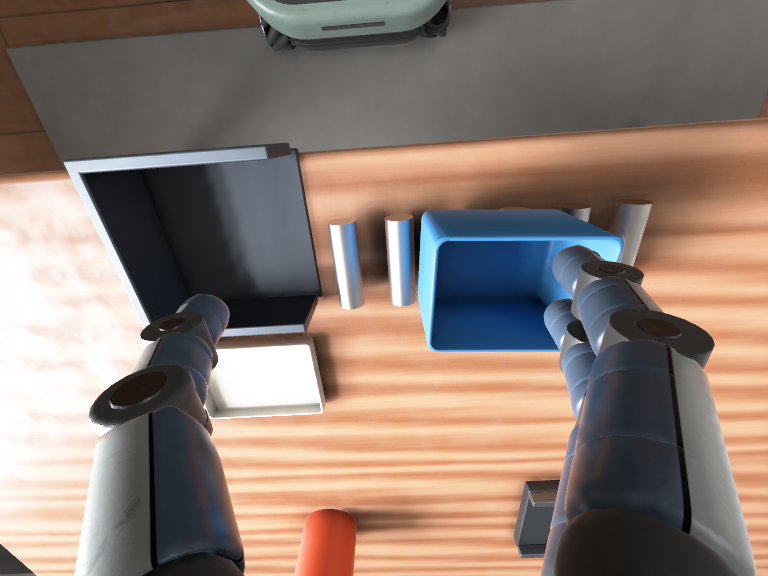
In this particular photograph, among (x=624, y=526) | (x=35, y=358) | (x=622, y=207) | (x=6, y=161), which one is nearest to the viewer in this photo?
(x=624, y=526)

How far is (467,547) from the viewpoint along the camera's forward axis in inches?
22.78

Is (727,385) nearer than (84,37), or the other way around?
(727,385)

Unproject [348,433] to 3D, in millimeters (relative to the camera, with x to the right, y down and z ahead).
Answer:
(-50, 206, 443)

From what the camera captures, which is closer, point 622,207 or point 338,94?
point 622,207

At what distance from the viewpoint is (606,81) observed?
0.914 meters

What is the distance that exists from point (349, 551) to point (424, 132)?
103.5 cm

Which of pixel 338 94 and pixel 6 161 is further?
pixel 6 161

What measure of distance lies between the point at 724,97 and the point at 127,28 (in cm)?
174.1

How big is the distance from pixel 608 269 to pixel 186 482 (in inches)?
4.63

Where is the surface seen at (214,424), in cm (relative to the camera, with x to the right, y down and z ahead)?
(-23.6, 19.0, 43.5)

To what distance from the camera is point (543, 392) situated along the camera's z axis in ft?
1.339

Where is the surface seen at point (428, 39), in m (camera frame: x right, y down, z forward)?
(0.124, -0.692, 0.870)

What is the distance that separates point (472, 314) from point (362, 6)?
0.708 meters

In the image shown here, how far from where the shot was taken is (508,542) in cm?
57.1

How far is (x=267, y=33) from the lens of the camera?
797 millimetres

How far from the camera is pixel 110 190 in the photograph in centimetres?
25.2

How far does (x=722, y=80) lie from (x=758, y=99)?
0.139 meters

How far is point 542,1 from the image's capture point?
2.745 ft

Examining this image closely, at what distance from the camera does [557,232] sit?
0.201 meters

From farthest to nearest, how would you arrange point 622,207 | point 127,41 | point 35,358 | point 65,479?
1. point 127,41
2. point 65,479
3. point 35,358
4. point 622,207

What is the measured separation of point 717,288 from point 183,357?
0.491 meters

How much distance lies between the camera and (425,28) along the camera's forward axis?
770mm
